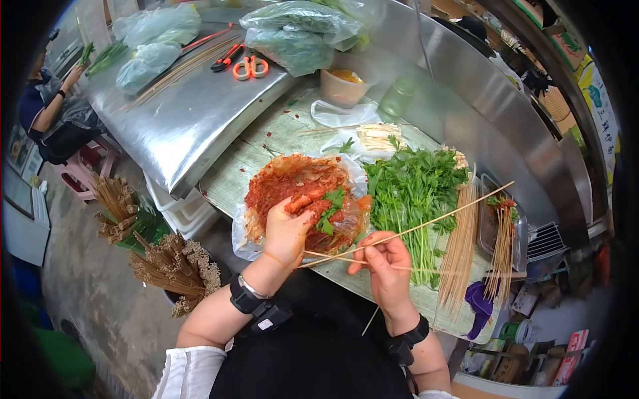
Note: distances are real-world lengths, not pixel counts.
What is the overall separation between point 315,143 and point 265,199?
21.0 cm

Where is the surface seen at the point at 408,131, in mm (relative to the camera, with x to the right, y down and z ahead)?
(301, -221, 592)

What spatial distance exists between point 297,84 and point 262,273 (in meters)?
0.546

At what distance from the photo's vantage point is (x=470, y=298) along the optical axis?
15.76 inches

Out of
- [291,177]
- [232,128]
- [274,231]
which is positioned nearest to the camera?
[274,231]

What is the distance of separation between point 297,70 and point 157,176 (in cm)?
37.7

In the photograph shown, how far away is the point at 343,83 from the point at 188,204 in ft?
2.375

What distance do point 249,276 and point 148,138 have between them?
343 millimetres

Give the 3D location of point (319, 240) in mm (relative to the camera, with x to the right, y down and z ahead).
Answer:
(7, 82, 400)

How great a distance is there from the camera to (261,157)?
0.460 metres

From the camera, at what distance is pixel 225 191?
41.6 cm

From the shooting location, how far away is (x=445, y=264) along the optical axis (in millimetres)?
436

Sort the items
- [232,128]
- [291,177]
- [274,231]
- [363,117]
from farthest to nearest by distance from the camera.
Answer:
[363,117] > [291,177] > [232,128] > [274,231]

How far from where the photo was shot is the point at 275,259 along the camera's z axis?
0.869 feet

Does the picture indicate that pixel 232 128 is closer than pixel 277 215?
No

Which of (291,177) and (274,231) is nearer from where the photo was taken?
(274,231)

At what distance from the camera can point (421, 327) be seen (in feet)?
0.824

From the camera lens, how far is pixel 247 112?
37.9 cm

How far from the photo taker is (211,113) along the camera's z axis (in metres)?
0.346

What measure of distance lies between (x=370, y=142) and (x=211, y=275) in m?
0.567

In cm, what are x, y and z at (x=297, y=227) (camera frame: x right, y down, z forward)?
(-2.4, 3.9, 27.5)

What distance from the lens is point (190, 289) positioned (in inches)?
21.17
